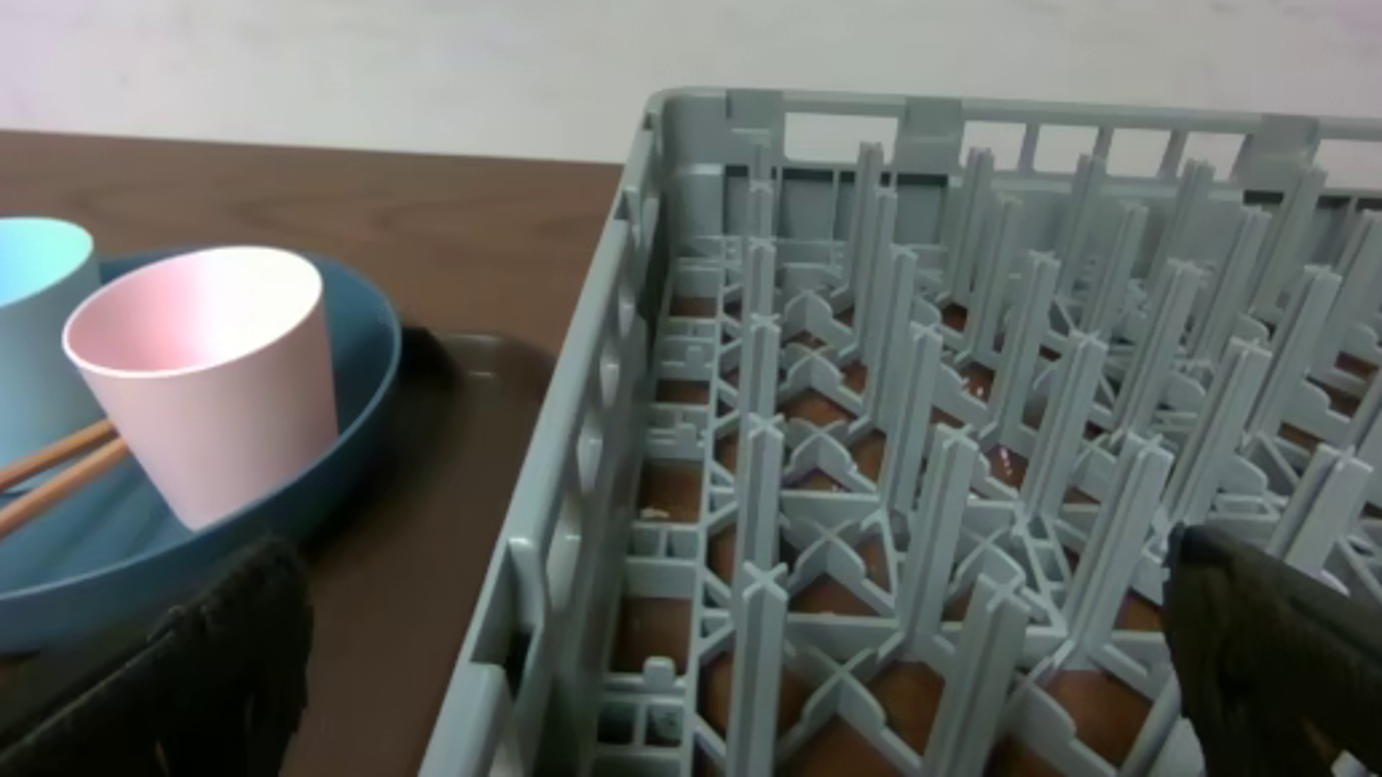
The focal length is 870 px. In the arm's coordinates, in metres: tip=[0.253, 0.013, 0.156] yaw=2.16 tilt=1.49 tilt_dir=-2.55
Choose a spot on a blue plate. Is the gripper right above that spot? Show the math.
Blue plate: at (116, 534)
Where the gripper would land: below the image
Offset right in the image ≈ -0.214 m
Offset up in the image ≈ 0.158 m
Image right, in the arm's axes = (cos(yaw), sin(yaw)) = (cos(2.16), sin(2.16)) = (-0.556, 0.831)
Image up, in the arm's axes = (-sin(yaw), cos(yaw)) = (-0.831, -0.556)
Move = offset right × image right + offset up × image up = -0.214 × (-0.556, 0.831) + 0.158 × (-0.831, -0.556) = (-0.012, -0.266) m
Target = tip + move = (0.253, 0.013) + (-0.012, -0.266) = (0.241, -0.253) m
Length of the move = √((-0.012)² + (-0.266)²) = 0.266 m
Lined up (within 0.02 m)? 0.266 ≥ 0.02, so no
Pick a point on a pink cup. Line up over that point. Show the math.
Pink cup: at (247, 397)
Where the gripper would land: below the image
Offset right in the image ≈ -0.145 m
Offset up in the image ≈ 0.150 m
Image right, in the arm's axes = (cos(yaw), sin(yaw)) = (cos(2.16), sin(2.16)) = (-0.556, 0.831)
Image up, in the arm's axes = (-sin(yaw), cos(yaw)) = (-0.831, -0.556)
Move = offset right × image right + offset up × image up = -0.145 × (-0.556, 0.831) + 0.150 × (-0.831, -0.556) = (-0.044, -0.204) m
Target = tip + move = (0.253, 0.013) + (-0.044, -0.204) = (0.209, -0.191) m
Length of the move = √((-0.044)² + (-0.204)²) = 0.209 m
Lined up to begin with (within 0.02 m)? 0.209 ≥ 0.02, so no
